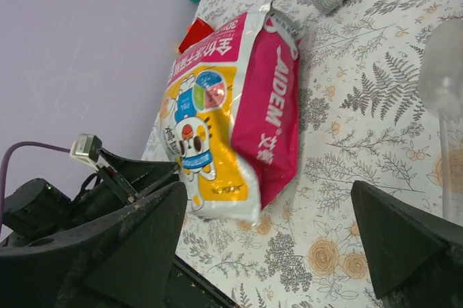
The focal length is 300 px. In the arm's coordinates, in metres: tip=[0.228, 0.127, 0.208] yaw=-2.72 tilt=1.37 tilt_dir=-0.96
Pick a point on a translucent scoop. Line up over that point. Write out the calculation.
Translucent scoop: at (453, 83)
Going straight down, the gripper lands at: (412, 231)
Error right in the image ≈ 0.073 m
Error up in the image ≈ 0.123 m
Image right, in the arm's axes = (cos(yaw), sin(yaw)) = (cos(-2.72), sin(-2.72)) = (-0.912, -0.409)
Image up, in the arm's axes = (-sin(yaw), cos(yaw)) = (0.409, -0.912)
Move = error right × image right + error up × image up = 0.073 × (-0.912, -0.409) + 0.123 × (0.409, -0.912) = (-0.016, -0.142) m
Target = tip + move = (0.228, 0.127) + (-0.016, -0.142) = (0.212, -0.015) m
Length of the move = √((-0.016)² + (-0.142)²) = 0.143 m
Lined up before the move (within 0.02 m)? 0.143 ≥ 0.02, so no
